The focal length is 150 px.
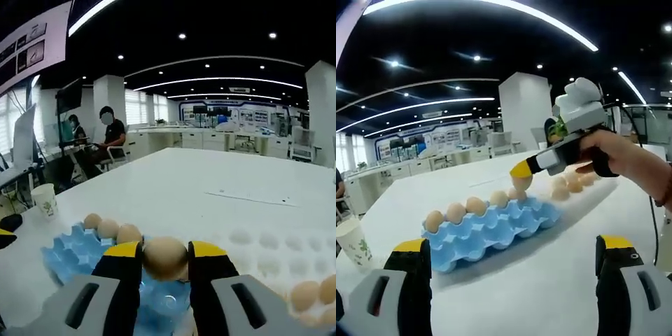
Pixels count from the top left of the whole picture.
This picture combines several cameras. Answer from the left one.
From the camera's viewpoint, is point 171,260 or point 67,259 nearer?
point 171,260

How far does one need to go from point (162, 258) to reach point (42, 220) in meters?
0.386

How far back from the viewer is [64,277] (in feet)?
0.400

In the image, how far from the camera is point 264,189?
15.56 inches

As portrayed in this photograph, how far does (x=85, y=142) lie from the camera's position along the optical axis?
2172 mm

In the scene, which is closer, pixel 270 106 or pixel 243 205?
pixel 243 205

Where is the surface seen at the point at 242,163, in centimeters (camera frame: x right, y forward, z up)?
(37.3, 67.4, 2.5)

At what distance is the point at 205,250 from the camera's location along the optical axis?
0.280 ft

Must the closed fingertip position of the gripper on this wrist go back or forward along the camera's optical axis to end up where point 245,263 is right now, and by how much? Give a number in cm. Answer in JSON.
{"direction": "forward", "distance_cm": 2.1}

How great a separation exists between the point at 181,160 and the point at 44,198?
626mm

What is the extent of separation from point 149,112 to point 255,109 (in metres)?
4.593

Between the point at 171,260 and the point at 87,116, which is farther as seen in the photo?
the point at 87,116

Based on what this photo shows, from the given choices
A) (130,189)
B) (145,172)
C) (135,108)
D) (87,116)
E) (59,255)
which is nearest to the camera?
(59,255)

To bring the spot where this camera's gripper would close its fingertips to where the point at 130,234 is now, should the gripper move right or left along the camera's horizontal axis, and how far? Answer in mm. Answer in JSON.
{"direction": "left", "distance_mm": 63}

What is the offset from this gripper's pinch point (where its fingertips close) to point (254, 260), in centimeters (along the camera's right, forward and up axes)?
(11.1, 2.1, -6.4)

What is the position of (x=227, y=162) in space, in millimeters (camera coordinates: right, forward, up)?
(291, 689, 27)

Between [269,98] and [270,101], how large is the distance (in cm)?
12.4

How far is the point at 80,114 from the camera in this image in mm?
4261

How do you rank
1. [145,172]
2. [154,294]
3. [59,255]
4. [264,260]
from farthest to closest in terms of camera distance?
[145,172]
[59,255]
[264,260]
[154,294]

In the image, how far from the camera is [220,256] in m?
0.075

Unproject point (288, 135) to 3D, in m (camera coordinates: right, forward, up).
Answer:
(2.517, 2.289, 0.711)

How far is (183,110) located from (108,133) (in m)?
4.792

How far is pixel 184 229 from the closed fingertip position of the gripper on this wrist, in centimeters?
16.0

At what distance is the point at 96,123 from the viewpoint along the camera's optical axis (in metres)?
4.017

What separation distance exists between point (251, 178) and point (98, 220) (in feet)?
1.693

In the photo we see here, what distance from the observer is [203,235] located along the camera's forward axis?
0.821 ft

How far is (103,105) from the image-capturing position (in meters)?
3.759
